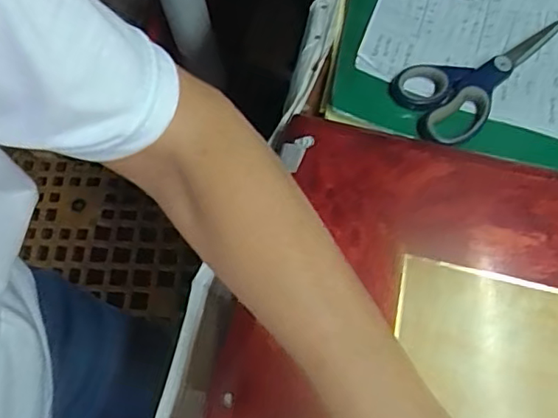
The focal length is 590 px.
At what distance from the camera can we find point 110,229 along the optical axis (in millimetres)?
1129

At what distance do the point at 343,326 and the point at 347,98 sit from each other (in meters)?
0.258

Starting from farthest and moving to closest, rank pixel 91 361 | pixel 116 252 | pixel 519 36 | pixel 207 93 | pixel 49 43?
pixel 116 252 > pixel 519 36 > pixel 91 361 > pixel 207 93 > pixel 49 43

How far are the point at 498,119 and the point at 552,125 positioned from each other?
0.163 ft

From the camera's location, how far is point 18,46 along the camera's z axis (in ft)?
0.664

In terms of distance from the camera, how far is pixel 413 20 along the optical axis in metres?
0.538

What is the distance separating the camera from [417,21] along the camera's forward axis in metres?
0.539

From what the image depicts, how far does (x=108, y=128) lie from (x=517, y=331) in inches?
11.54

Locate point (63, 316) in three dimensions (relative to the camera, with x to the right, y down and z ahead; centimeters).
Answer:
(-17.8, 8.9, 48.8)

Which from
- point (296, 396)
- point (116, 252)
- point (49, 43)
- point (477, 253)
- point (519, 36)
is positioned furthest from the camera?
point (116, 252)

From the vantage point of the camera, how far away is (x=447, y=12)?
550mm

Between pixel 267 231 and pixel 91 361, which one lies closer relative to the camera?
pixel 267 231

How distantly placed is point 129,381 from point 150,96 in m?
0.323

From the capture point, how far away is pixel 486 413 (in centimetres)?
36.1

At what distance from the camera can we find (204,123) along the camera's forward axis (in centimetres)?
28.0

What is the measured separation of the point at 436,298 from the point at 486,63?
0.806ft

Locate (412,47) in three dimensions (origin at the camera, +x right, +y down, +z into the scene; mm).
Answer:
(121, -146, 524)

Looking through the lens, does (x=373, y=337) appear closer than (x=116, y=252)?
Yes

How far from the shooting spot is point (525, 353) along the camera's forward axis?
38.2cm

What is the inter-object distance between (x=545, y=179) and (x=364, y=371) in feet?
0.875

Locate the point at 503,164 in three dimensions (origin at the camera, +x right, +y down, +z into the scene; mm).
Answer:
(176, -35, 458)

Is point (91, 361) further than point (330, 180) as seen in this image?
Yes

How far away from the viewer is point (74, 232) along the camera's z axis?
1.122 meters
